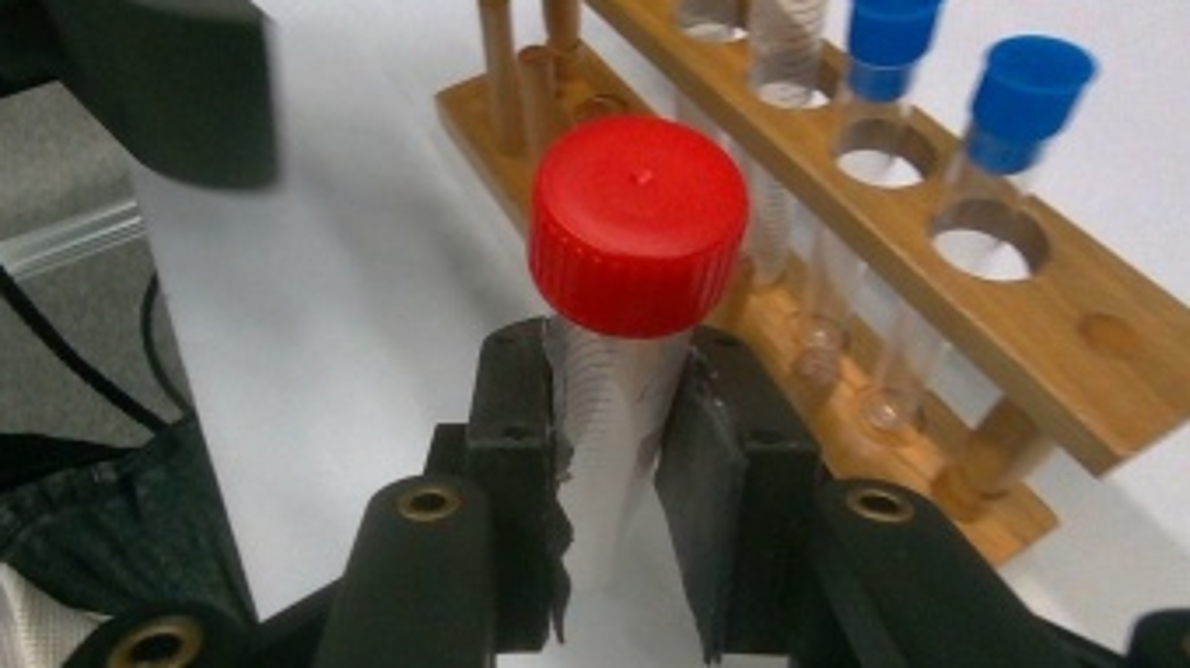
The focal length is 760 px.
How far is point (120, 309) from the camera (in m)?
1.142
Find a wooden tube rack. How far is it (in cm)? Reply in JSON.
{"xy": [1104, 361], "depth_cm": 13.3}
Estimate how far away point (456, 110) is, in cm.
29.4
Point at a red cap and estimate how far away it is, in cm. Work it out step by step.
Location: (642, 190)
Endpoints: (624, 333), (650, 121)
Size in the image = √((650 − 624)² + (333 − 121)²) = 214 px
Physical size ≈ 1.7 cm
Distance = focal length × physical size / size in the image = 760 × 1.7 / 214 = 6.0 cm
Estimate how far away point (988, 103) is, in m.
0.127
